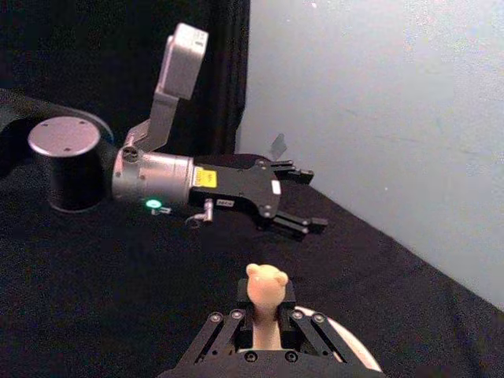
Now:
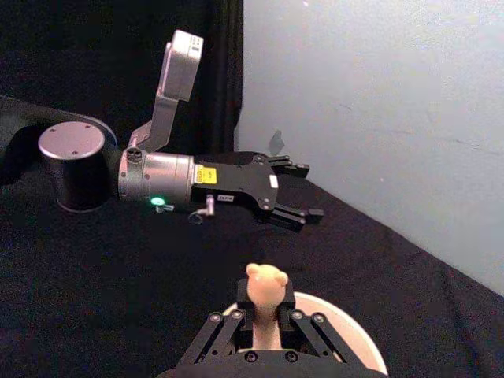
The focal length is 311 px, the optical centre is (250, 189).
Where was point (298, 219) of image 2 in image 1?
[301, 228]
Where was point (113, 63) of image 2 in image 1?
[115, 59]
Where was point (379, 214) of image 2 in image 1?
[381, 223]
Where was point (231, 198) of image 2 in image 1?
[231, 203]
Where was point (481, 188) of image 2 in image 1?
[490, 201]
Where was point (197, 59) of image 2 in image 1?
[200, 55]
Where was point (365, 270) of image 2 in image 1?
[366, 282]
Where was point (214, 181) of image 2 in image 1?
[214, 185]
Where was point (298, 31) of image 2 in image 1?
[304, 33]
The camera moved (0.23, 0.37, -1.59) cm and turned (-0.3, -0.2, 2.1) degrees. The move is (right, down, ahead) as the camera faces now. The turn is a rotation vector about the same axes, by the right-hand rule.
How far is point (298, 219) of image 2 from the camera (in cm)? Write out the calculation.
Match in image 1: (301, 228)
Lens distortion: small
Corrected for the turn = (301, 228) rotated by (0.3, 0.2, -2.1) degrees = (303, 224)
Parallax in x = 303 - 298 = 5 px, too small to triangulate
Depth ~ 33.1 cm
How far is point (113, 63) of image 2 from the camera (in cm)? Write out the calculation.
Match in image 1: (115, 59)
Lens distortion: small
Corrected for the turn = (115, 59) rotated by (0.3, 0.2, -2.1) degrees = (111, 62)
Parallax in x = 111 - 113 = -2 px, too small to triangulate
Depth ~ 83.9 cm
